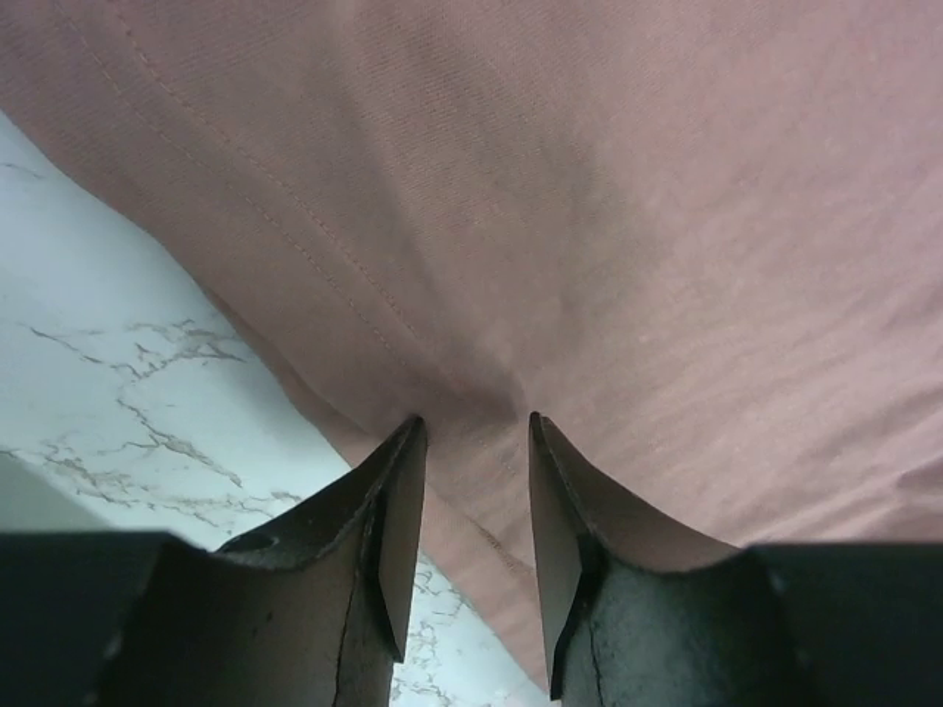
1. Compute the distance along the gripper's forward axis from the finger tips to the cloth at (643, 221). Use a full sentence.
Along the gripper's pointing direction, the cloth lies ahead of the fingertips by 0.025 m.
2. does the gripper's pointing line pass within 0.03 m of the cloth
Return a boolean.
false
